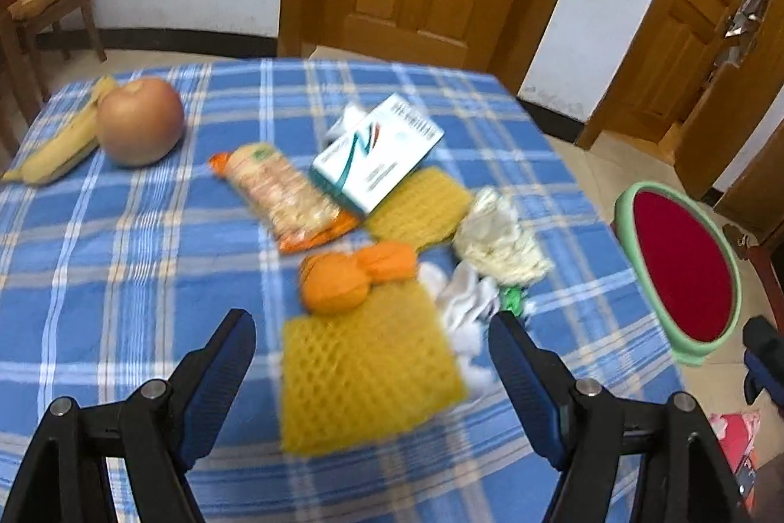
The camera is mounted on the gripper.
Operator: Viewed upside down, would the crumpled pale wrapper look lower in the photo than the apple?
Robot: no
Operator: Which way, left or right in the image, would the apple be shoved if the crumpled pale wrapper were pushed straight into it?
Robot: left
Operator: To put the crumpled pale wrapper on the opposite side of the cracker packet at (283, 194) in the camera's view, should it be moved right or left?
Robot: left
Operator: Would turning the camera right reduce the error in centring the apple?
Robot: no
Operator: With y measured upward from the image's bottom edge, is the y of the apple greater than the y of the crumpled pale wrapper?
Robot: yes
